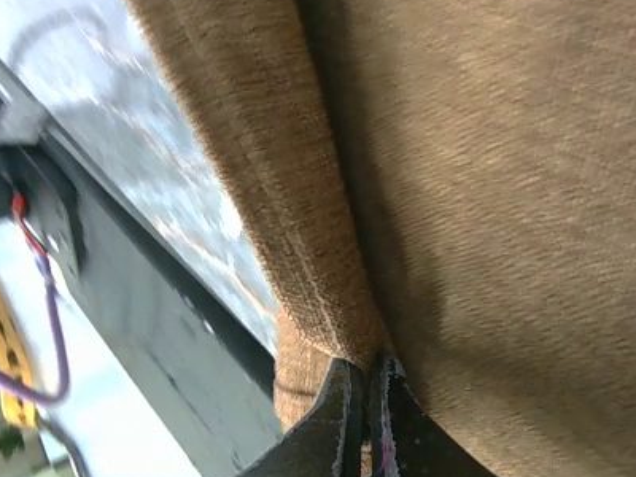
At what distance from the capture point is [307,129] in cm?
14.2

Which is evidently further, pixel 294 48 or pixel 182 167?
pixel 182 167

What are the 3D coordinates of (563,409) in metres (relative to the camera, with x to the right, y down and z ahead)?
(0.049, 0.034, 0.117)

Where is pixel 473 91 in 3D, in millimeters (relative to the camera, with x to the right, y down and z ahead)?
(28, -27, 113)

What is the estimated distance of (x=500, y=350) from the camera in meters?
0.126

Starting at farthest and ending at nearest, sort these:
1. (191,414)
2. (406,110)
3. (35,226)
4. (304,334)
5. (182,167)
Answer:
1. (35,226)
2. (191,414)
3. (182,167)
4. (304,334)
5. (406,110)

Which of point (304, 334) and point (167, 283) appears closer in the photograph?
point (304, 334)

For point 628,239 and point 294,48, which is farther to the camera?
point 294,48

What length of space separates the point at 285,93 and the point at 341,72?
14mm

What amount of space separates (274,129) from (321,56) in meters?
0.022

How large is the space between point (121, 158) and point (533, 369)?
0.210 meters

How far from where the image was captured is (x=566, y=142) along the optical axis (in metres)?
0.100

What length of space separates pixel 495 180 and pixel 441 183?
0.56 inches

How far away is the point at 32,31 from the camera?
0.318 meters

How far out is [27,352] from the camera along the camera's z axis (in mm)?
730

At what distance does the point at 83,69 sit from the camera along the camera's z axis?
27.9 cm

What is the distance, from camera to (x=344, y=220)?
0.146 m

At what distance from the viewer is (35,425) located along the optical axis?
81.0 centimetres

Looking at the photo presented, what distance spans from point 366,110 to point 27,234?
0.344m

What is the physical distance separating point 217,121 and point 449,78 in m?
0.053

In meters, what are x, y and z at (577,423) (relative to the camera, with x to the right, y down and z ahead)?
(0.051, 0.036, 0.115)

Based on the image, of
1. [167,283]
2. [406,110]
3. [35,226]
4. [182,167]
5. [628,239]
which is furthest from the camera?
[35,226]

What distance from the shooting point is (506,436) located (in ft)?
0.436
